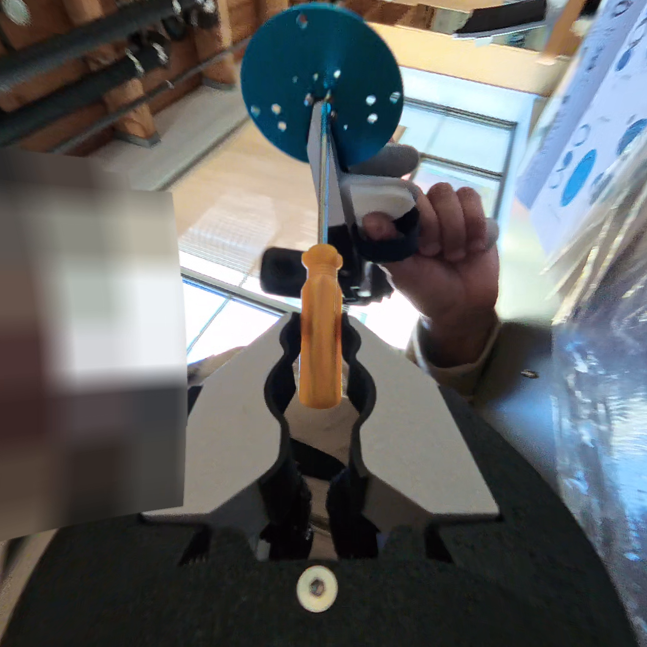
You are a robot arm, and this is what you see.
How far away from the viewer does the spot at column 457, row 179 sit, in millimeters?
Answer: The depth is 4101 millimeters.
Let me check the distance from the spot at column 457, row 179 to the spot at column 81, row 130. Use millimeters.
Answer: Straight line: 3635 millimeters.
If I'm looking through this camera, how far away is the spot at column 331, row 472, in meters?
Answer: 0.293 meters.
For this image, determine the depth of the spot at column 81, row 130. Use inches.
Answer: About 104.0 inches.
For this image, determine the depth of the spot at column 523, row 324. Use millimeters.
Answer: Depth: 259 millimeters.
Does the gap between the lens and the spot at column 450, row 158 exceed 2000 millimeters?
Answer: Yep
